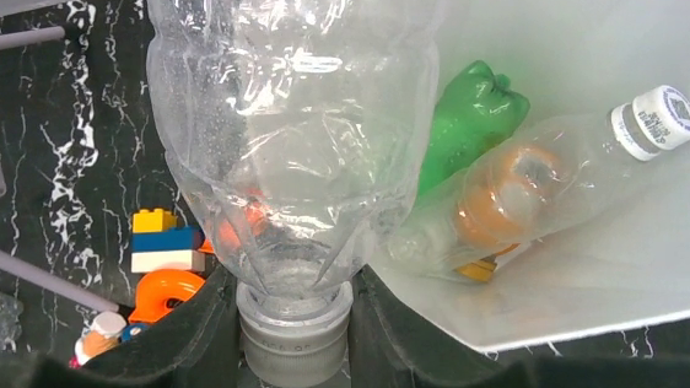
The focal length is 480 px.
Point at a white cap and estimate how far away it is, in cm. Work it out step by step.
Location: (655, 123)
Edge pixels: (641, 95), (667, 150)
Apparent span = √((667 - 641)² + (150 - 95)²) = 61 px
Physical span ≈ 3.0 cm
Depth = focal length · physical span / apparent span = 480 · 3.0 / 61 = 23.6 cm
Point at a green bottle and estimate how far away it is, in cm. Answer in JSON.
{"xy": [478, 113], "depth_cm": 35.1}
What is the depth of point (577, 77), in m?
0.317
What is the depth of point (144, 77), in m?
0.544
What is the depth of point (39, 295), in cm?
52.2
